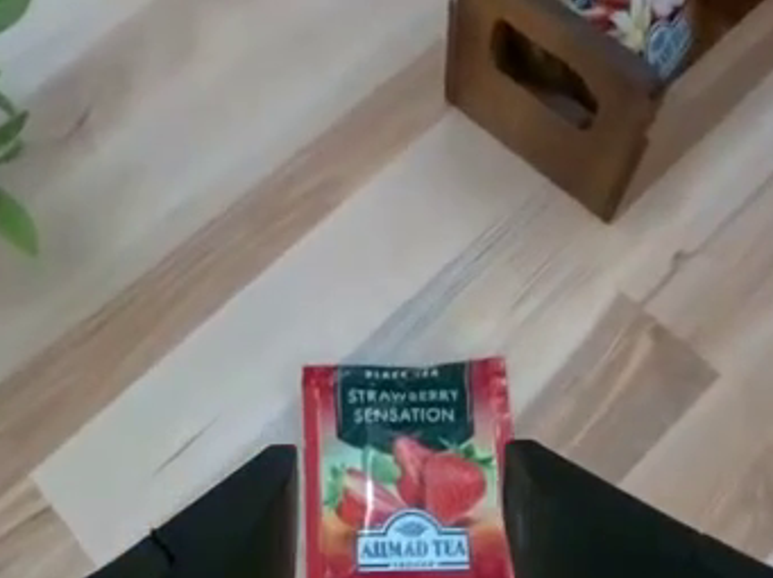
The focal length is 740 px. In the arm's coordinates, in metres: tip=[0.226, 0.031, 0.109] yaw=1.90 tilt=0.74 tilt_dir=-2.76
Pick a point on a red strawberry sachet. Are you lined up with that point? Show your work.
Red strawberry sachet: pixel (406, 488)
Where the gripper would land if lowered vertically: (394, 564)
Gap right in the image ~ 0.005 m
Gap up in the image ~ 0.021 m
Image right, in the arm's axes = (cos(yaw), sin(yaw)) = (cos(1.90), sin(1.90)) = (-0.323, 0.946)
Image up, in the arm's axes = (-sin(yaw), cos(yaw)) = (-0.946, -0.323)
Move = gap right * image right + gap up * image up = 0.005 * (-0.323, 0.946) + 0.021 * (-0.946, -0.323) = (-0.021, -0.002) m
New position = tip + move = (0.226, 0.031) + (-0.021, -0.002) = (0.205, 0.029) m
Distance to move = sqrt((-0.021)**2 + (-0.002)**2) = 0.021 m
Lined up (within 0.02 m)? 0.021 >= 0.02, so no
